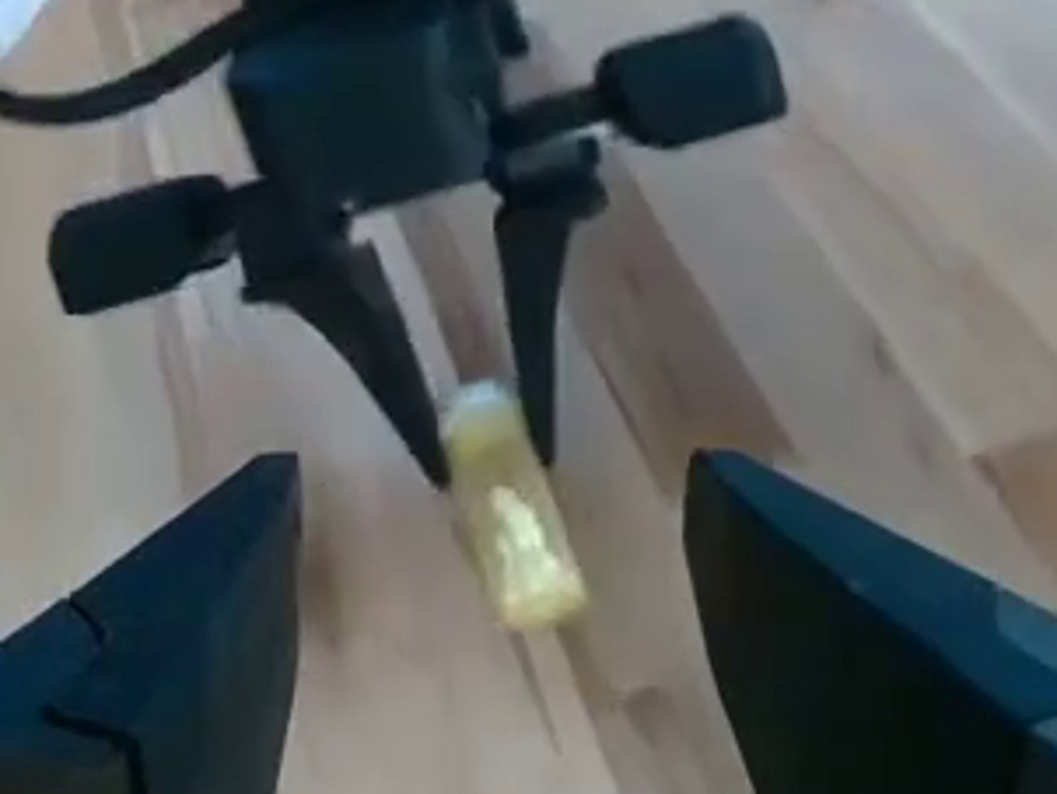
What's the overall length of the yellow bottle at (502,491)? (in cm)
7.3 cm
how wide the yellow bottle at (502,491) is? (in cm)
2.6 cm
What's the z-distance of the yellow bottle at (502,491) from the camera? (in cm)
31.8 cm
